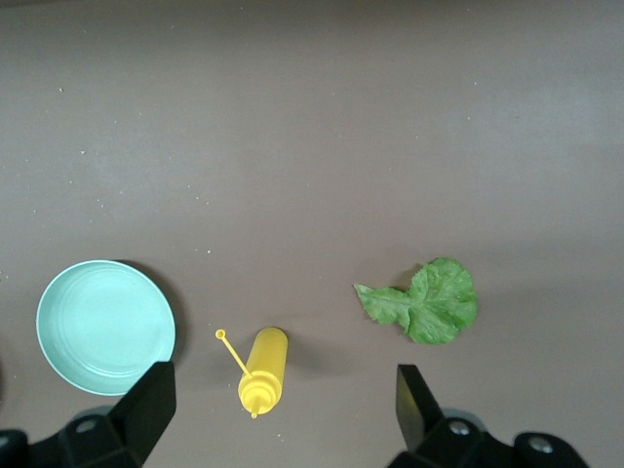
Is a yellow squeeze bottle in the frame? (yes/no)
Yes.
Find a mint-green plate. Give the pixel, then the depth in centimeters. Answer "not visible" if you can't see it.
(105, 326), 55.0 centimetres
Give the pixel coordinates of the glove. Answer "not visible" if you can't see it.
not visible
